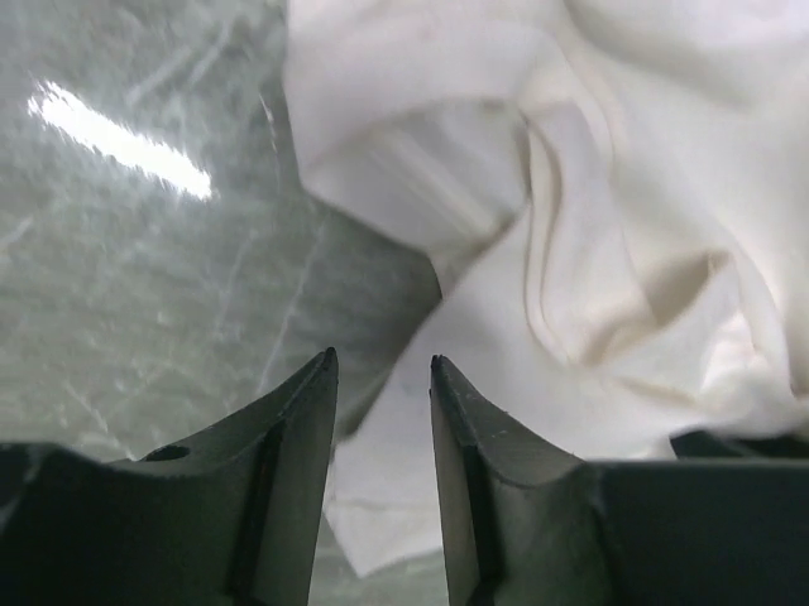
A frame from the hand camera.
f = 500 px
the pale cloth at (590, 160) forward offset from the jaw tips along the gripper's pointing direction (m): 0.063
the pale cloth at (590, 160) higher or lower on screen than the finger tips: higher
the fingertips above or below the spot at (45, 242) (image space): below
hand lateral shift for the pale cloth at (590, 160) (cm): 6.9 to the right
